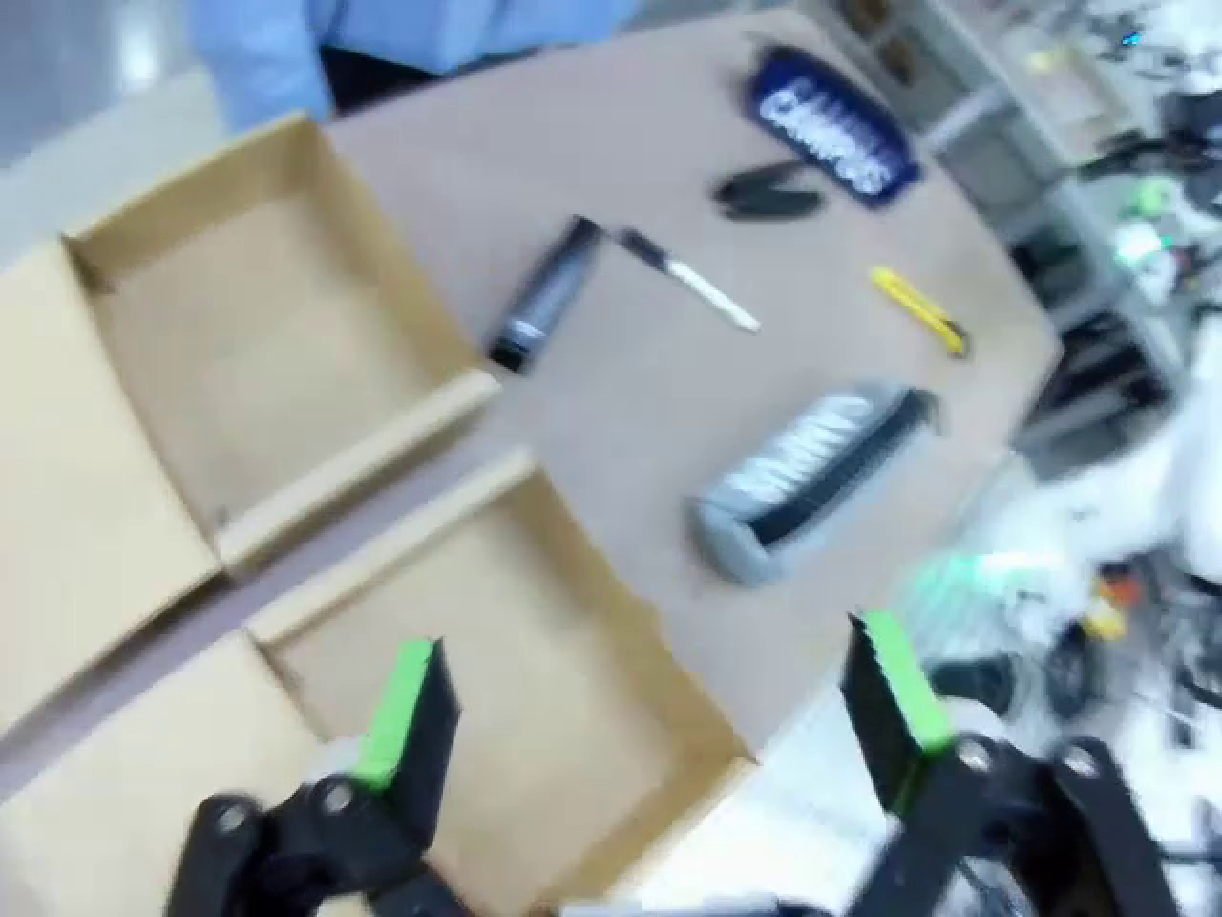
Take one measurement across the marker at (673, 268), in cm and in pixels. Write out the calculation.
Physical span ≈ 14.8 cm
Edges: (621, 231), (758, 328)
Span in the image = sqrt((758 - 621)^2 + (328 - 231)^2) = 168 px
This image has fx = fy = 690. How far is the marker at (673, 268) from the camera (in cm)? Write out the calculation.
Distance = focal length * physical span / span in the image = 690 * 14.8 / 168 = 60.8 cm
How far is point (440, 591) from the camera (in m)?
0.429
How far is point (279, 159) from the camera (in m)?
0.410
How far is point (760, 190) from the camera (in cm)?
63.0
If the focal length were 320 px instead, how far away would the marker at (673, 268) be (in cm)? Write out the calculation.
Distance = focal length * physical span / span in the image = 320 * 14.8 / 168 = 28.2 cm
